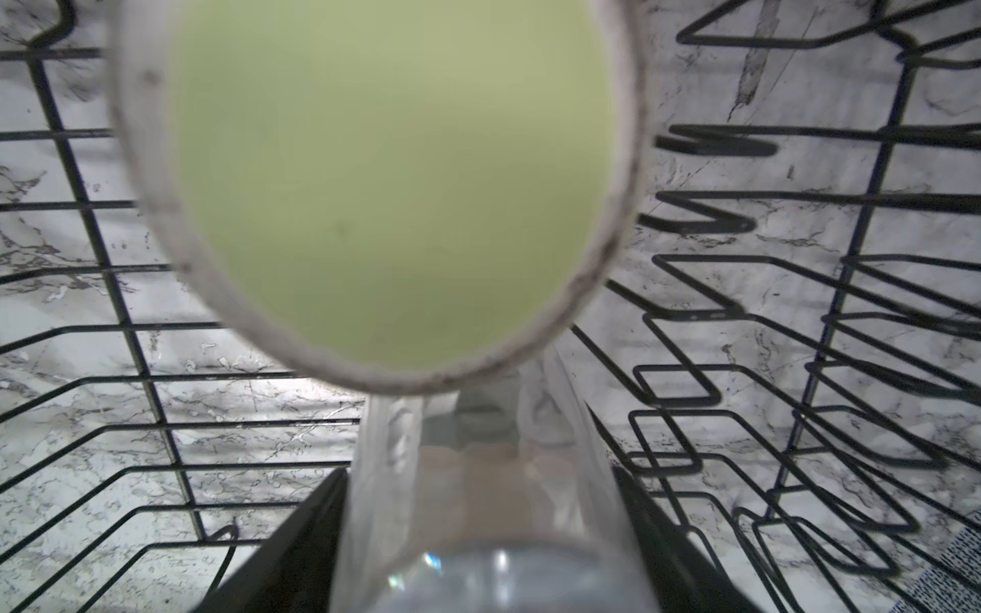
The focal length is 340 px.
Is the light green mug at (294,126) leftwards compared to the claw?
Yes.
